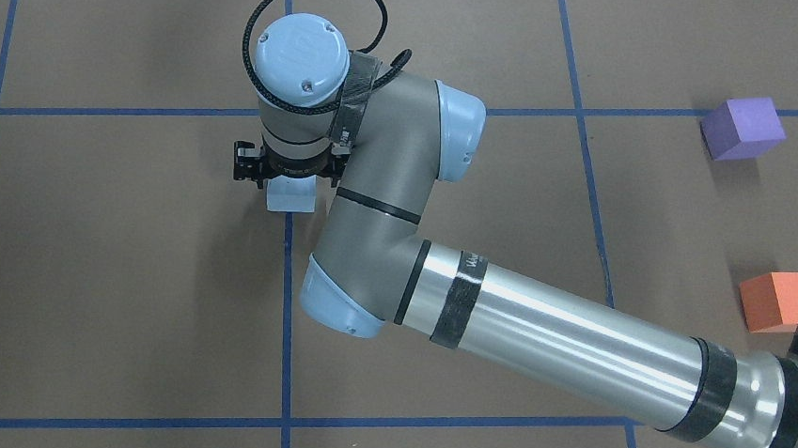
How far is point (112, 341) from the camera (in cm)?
79.0
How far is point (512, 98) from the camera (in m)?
0.910
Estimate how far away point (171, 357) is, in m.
0.783
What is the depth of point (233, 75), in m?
0.919
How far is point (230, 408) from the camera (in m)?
0.762
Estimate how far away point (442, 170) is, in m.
0.538
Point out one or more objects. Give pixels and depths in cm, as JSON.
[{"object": "purple foam block", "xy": [741, 128], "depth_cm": 83.1}]
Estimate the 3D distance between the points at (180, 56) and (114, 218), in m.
0.251
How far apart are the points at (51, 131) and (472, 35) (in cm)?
60.3
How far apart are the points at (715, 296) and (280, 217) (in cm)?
55.2
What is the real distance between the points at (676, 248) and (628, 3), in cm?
37.6
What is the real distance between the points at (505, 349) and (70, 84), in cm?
68.1
